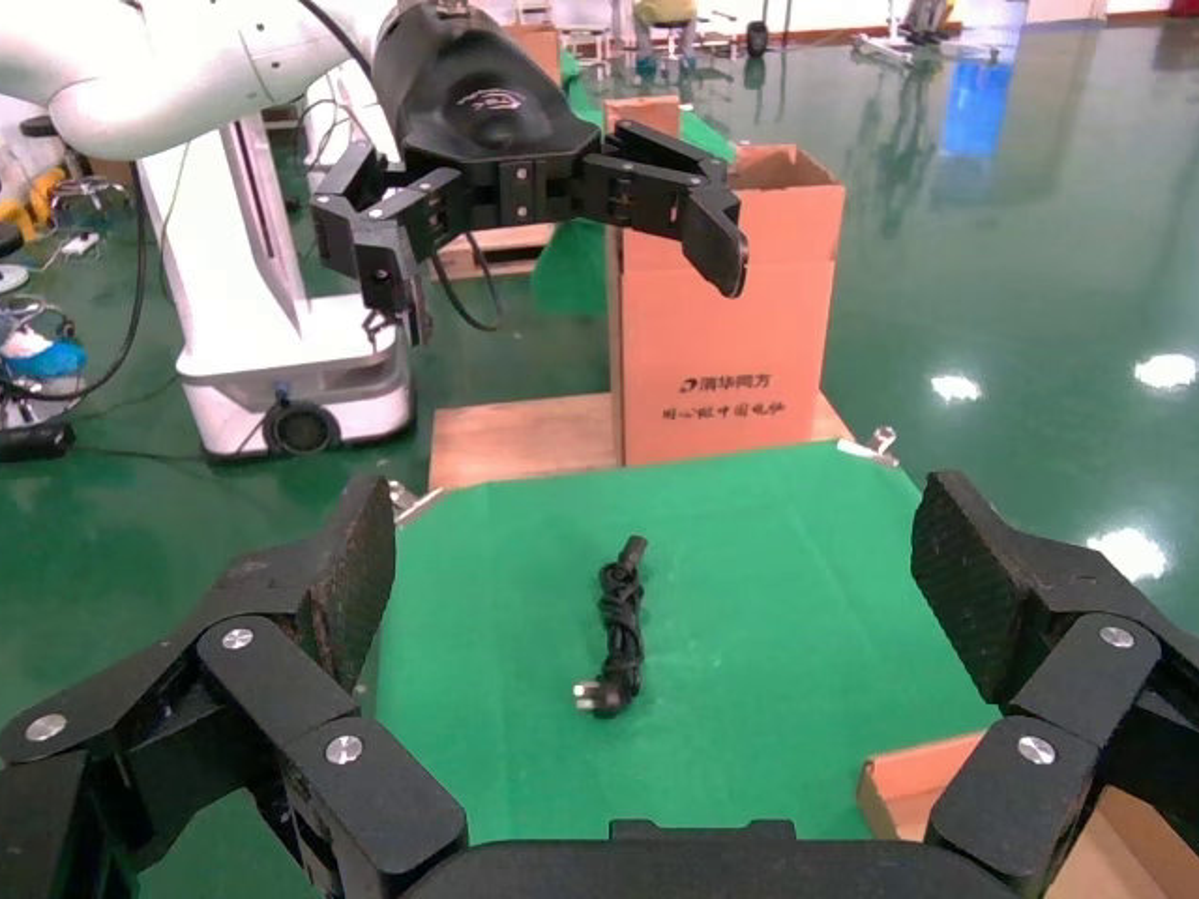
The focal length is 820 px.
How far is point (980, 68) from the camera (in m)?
5.351
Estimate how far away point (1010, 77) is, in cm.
515.4
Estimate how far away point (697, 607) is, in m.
0.791
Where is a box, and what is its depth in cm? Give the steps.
Pixel: (714, 354)
Opposite edges: (613, 305), (828, 305)
Size in the image = 828 - 613 = 215 px
Physical size: about 42.4 cm
Distance = focal length * physical size / size in the image = 820 * 42.4 / 215 = 161.7 cm
